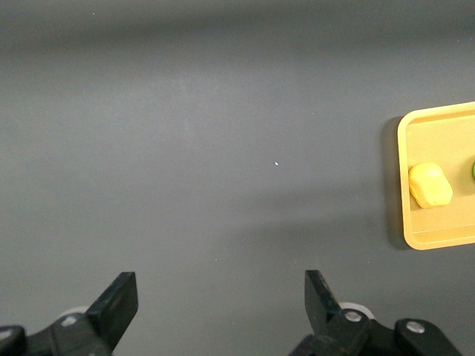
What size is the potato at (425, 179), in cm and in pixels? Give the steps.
True size ≈ 8.4 cm
Edge pixels: (418, 164), (439, 206)
Apparent size = √((439 - 418)² + (206 - 164)²) = 47 px
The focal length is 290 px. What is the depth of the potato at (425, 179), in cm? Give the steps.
Depth = focal length · true size / apparent size = 290 · 8.4 / 47 = 51.8 cm
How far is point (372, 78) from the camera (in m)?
0.53
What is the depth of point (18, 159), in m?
0.55
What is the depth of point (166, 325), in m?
0.60
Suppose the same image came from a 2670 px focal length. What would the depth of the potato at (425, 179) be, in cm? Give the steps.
Depth = focal length · true size / apparent size = 2670 · 8.4 / 47 = 477.2 cm
